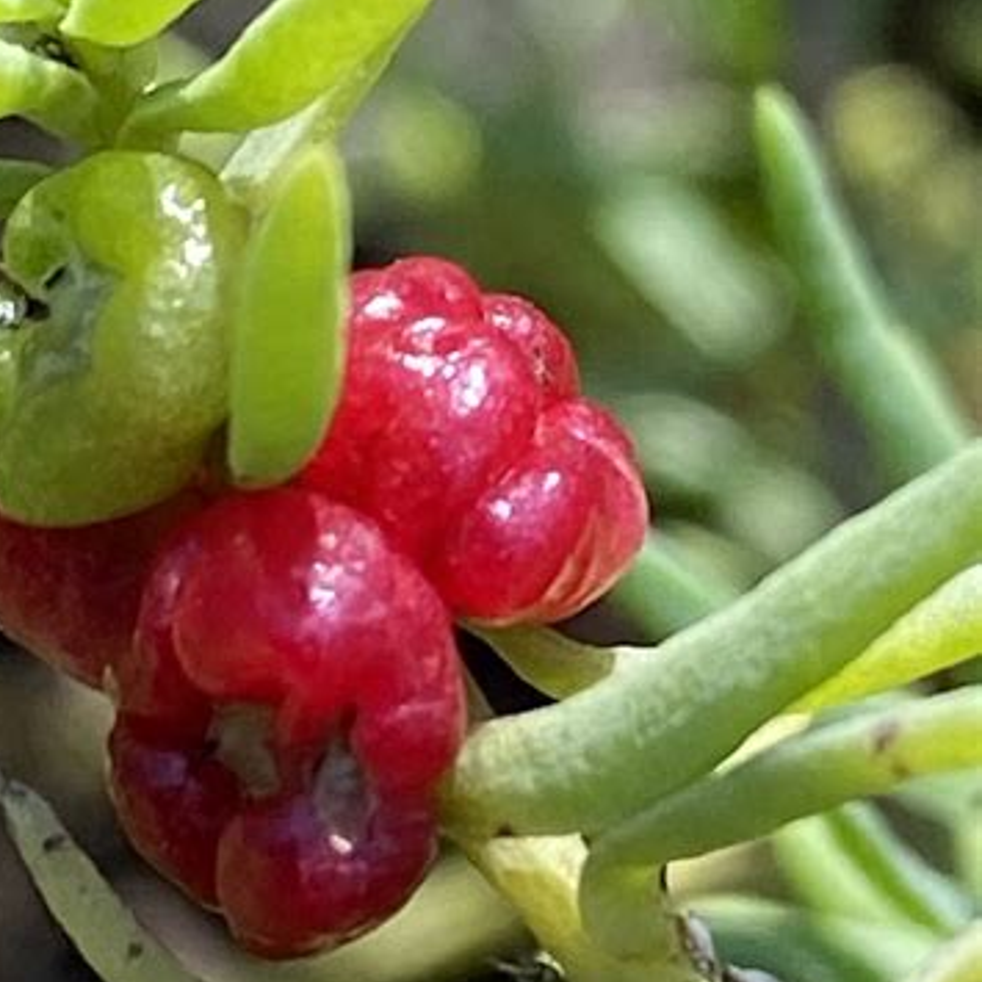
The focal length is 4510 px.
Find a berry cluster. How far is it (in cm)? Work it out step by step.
Pixel: (327, 607)
Edges: (128, 834), (565, 341)
Apparent span = √((565 − 128)² + (834 − 341)²) = 659 px
Physical span ≈ 1.2 cm
Distance = focal length × physical span / apparent span = 4510 × 1.2 / 659 = 8.2 cm
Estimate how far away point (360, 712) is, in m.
0.080
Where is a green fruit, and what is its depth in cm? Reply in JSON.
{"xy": [100, 341], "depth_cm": 7.8}
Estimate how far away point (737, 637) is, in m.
0.078
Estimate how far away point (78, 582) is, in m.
0.082
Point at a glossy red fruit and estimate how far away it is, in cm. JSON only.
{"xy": [289, 720], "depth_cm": 8.0}
